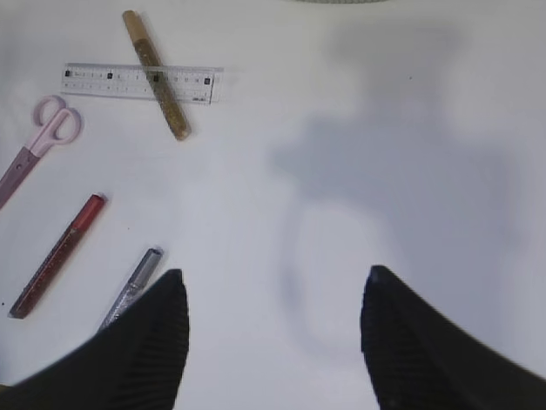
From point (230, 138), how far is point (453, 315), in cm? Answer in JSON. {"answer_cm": 21.8}
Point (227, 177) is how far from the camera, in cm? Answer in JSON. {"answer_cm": 35.7}
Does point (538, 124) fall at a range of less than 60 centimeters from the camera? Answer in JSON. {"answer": true}
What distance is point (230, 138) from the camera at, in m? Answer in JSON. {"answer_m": 0.359}
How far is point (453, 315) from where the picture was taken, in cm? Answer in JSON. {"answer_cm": 30.8}
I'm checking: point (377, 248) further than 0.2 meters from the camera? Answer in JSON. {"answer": true}
